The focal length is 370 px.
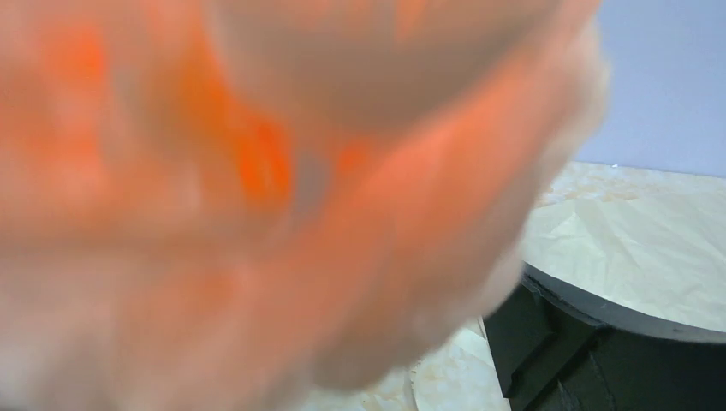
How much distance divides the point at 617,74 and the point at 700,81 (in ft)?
0.393

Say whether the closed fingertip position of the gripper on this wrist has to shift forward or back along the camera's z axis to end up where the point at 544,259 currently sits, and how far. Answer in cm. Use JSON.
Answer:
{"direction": "forward", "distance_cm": 36.8}

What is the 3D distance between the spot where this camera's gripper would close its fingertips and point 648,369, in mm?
102

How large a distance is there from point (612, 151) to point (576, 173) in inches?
3.08

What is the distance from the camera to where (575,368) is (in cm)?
7.8

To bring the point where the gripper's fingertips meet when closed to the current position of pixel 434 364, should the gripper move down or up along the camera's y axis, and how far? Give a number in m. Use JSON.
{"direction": "down", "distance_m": 0.160}

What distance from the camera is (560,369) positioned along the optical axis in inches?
3.30

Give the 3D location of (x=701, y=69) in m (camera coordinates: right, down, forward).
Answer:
(0.486, -0.198, 0.535)

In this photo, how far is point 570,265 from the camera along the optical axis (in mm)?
512

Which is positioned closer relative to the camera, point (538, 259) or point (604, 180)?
point (538, 259)

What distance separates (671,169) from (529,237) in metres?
0.355

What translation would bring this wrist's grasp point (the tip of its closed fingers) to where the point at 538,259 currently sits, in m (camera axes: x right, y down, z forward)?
(0.237, 0.057, 0.367)

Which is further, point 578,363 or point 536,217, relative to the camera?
point 536,217

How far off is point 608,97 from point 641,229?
0.697 feet

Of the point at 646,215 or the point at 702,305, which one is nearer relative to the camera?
the point at 702,305

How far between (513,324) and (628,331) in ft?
0.175

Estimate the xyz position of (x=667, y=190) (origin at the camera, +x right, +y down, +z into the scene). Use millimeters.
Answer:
(513, -26, 629)

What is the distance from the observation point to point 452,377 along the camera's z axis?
408mm

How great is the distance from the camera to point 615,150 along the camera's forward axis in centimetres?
65.1

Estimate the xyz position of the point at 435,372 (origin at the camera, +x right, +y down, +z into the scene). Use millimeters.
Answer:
(74, 186, 411)

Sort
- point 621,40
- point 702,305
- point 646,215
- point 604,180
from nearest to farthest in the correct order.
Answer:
point 702,305, point 621,40, point 646,215, point 604,180

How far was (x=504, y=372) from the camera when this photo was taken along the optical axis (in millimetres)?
120

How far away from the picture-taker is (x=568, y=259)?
518mm

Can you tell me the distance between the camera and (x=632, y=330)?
0.212 ft

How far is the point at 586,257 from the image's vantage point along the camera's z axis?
20.51 inches

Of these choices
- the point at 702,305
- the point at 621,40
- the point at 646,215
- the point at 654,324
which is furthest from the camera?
the point at 646,215
